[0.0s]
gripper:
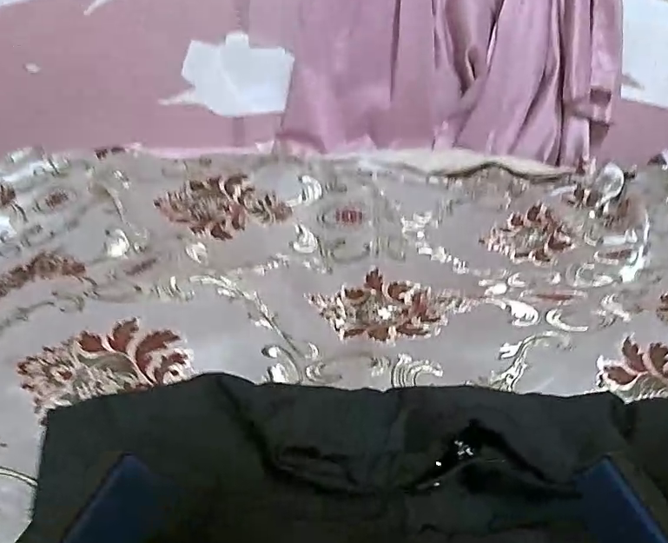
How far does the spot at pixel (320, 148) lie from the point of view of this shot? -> That's 41.5 inches.
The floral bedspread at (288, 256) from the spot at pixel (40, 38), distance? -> Roughly 31.3 inches.
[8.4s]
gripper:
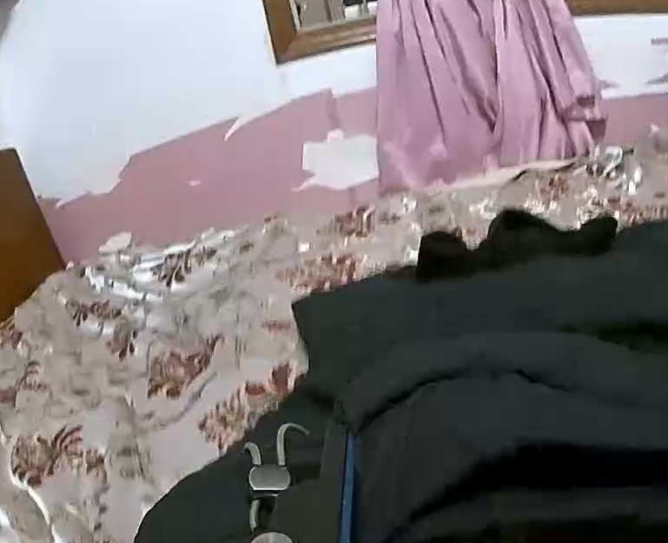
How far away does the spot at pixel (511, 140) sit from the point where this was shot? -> Around 56.2 inches.
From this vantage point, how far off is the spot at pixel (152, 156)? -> Depth: 61.7 inches.
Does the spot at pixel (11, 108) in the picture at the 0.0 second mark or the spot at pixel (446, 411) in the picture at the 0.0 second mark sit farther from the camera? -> The spot at pixel (11, 108) in the picture at the 0.0 second mark is further away.
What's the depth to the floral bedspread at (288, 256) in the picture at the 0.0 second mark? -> About 25.4 inches from the camera.
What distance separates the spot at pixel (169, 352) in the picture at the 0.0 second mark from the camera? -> 16.8 inches, roughly.
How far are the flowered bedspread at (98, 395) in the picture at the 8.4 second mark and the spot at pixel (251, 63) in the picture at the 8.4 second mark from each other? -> It comes to 41.8 inches.
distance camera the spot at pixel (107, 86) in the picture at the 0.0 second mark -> Its depth is about 39.5 inches.
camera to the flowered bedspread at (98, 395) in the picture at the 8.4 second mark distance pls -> 31.3 inches from the camera.
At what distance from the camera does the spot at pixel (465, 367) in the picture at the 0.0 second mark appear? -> Maybe 17.2 inches.
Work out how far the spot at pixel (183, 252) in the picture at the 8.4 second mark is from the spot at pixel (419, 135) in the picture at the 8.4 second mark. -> About 28.3 inches.
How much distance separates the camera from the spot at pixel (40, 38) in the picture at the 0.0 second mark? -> About 36.8 inches.
